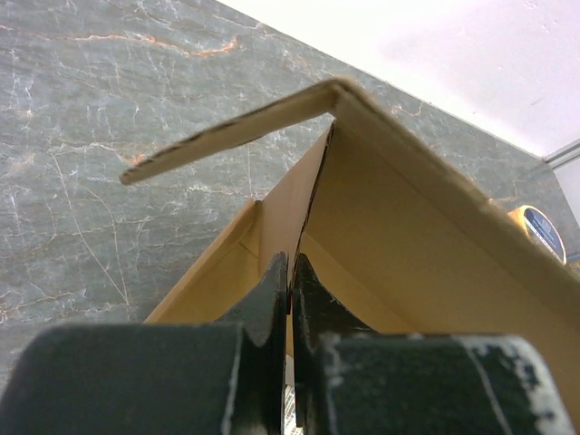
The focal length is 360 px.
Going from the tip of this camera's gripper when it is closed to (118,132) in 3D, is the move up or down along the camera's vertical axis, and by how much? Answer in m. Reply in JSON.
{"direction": "up", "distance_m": 0.092}

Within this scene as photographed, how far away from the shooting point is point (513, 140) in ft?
2.491

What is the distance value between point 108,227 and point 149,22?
0.240 metres

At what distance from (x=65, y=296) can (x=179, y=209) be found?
10.4cm

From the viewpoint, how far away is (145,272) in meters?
0.263

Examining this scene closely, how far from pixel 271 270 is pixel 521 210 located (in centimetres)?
54.2

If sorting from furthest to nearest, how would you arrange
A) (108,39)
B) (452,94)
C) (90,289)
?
(452,94)
(108,39)
(90,289)

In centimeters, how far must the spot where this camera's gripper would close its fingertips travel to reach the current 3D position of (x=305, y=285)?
4.1

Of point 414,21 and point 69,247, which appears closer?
point 69,247

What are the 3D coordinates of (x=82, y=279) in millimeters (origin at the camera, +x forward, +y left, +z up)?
(240, 145, -42)

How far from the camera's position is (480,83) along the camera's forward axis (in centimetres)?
62.7

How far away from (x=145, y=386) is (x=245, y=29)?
491 millimetres

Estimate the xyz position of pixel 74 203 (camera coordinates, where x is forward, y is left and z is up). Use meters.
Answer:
(0.258, 0.162, 0.011)

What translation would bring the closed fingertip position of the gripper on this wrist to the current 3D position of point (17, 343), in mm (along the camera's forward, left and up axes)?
(60, 163, -55)

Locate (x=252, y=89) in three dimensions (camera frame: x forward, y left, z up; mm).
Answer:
(406, 50, 148)

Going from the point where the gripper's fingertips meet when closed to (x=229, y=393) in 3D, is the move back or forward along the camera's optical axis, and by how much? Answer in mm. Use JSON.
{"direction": "back", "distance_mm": 118}

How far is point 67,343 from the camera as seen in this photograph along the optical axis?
33 mm

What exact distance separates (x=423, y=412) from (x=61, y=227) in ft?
0.918

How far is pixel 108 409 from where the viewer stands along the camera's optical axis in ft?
0.096

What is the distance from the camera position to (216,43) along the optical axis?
16.08 inches

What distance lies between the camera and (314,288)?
107 mm

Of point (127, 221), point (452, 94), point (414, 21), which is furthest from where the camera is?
point (452, 94)

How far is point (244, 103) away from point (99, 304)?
0.250 metres

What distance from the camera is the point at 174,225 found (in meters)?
0.290

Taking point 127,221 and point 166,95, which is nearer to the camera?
point 127,221

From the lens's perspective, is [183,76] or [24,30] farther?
[183,76]

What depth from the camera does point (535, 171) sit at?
74.0 cm
